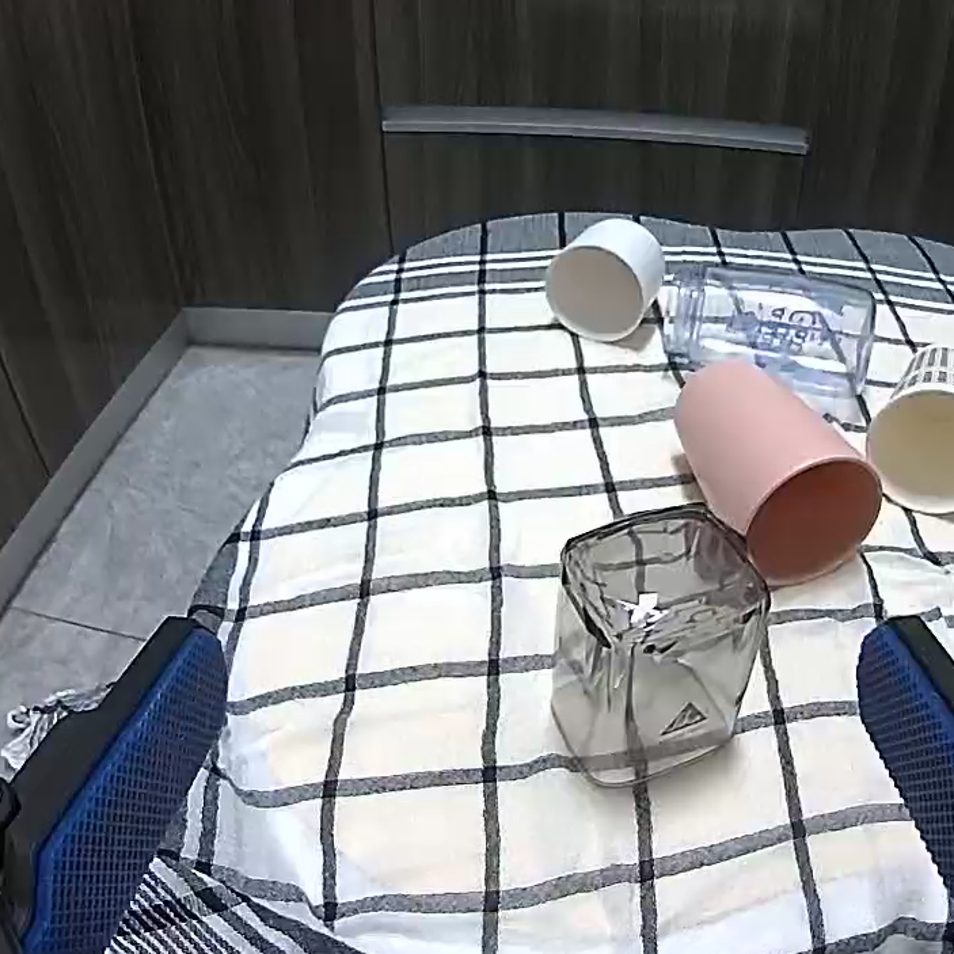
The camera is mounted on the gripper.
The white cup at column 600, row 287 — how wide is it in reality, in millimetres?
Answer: 82mm
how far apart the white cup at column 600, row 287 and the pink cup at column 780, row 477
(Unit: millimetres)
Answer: 222mm
